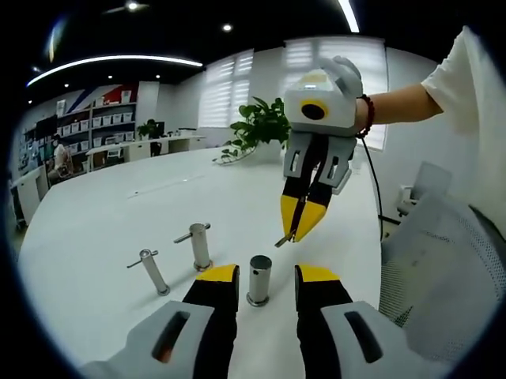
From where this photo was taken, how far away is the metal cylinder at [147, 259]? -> Approx. 122 millimetres.
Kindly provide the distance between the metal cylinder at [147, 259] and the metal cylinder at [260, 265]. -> Approx. 110 millimetres.
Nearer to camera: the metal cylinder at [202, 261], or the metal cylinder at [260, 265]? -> The metal cylinder at [260, 265].
